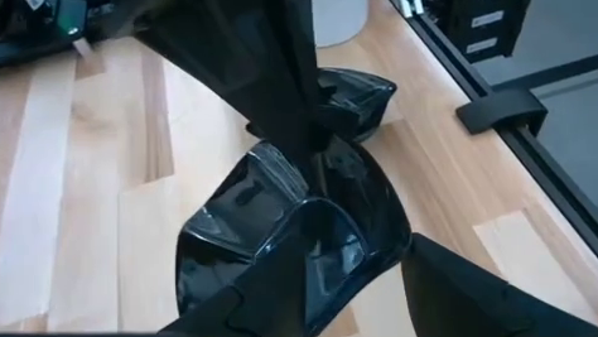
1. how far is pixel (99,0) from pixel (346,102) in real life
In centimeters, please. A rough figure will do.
32
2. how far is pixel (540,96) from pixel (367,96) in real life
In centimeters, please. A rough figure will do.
142
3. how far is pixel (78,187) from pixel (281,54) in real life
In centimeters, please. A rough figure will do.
25
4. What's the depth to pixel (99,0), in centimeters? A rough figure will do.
45
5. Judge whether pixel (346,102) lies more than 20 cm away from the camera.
Yes.
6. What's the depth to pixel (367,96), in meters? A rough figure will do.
0.29
